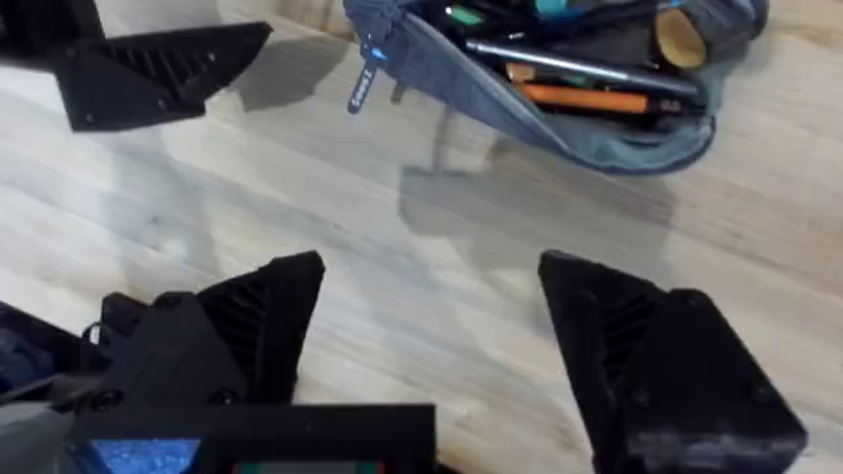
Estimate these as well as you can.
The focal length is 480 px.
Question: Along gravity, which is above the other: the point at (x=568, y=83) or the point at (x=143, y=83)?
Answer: the point at (x=143, y=83)

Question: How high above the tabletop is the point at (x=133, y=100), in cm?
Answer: 14.8 cm

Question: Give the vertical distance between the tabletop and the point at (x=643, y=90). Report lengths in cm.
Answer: 3.6 cm

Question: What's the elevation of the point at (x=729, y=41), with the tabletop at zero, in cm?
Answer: 3.1 cm

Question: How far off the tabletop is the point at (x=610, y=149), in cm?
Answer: 7.6 cm

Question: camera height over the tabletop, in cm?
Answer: 35.3 cm

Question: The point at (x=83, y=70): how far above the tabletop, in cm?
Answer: 15.2 cm

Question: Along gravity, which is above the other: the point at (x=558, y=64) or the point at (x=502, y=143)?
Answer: the point at (x=558, y=64)

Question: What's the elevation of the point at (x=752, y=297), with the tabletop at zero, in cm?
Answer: 0.0 cm

